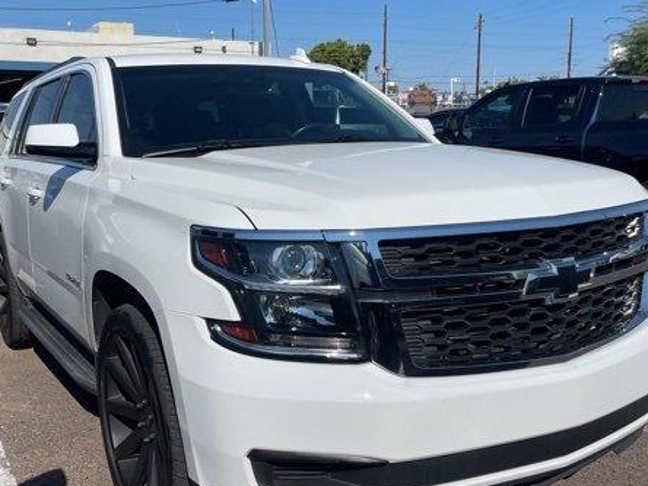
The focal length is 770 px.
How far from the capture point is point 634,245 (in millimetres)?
2806

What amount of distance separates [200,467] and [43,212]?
85.1 inches

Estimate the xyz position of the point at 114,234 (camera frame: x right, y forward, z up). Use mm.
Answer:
(-808, 2912, 34)

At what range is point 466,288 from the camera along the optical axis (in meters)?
2.29

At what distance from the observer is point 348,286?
2.21 metres

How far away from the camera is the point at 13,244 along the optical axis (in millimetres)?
4776

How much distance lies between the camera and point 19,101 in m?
5.48

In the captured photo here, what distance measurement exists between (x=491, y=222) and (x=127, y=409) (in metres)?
1.53

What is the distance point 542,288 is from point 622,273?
470 mm

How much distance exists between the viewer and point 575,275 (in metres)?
2.48

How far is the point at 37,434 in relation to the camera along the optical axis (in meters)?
3.89

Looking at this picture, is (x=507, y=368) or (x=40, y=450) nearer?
(x=507, y=368)

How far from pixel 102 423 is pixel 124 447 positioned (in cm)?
28

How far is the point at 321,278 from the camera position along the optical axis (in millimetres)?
2230

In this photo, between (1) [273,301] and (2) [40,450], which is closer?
(1) [273,301]

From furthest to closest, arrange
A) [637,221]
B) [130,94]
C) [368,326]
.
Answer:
[130,94], [637,221], [368,326]

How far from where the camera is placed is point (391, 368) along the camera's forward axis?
2.22 m

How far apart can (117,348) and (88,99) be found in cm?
155

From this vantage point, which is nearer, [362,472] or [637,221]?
[362,472]

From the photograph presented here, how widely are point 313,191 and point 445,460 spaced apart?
0.90 m

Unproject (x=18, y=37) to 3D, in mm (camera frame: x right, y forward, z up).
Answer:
(-14726, 35995, 9923)

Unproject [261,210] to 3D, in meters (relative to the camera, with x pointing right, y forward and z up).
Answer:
(-0.19, 2.33, 0.10)

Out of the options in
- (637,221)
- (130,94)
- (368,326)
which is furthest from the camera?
(130,94)
